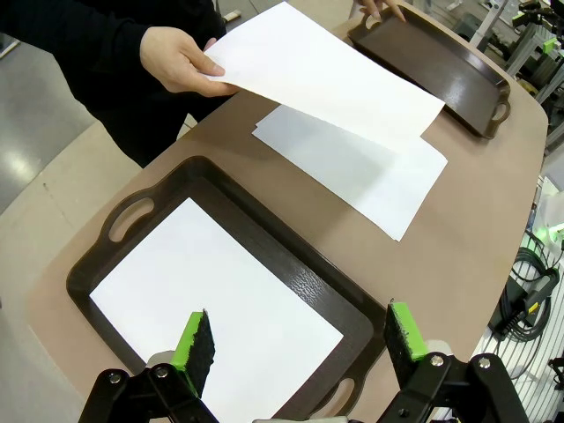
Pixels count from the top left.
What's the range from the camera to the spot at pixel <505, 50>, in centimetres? I'd say 202.6 centimetres.
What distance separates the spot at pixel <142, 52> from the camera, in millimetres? Depth: 331 millimetres.
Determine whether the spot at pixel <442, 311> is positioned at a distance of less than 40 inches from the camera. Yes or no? yes
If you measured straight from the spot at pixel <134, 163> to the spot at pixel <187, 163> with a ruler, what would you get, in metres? I get 1.139 metres.
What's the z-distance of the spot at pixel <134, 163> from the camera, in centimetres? I'd say 142.8 centimetres.
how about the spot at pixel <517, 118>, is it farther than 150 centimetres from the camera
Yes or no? no
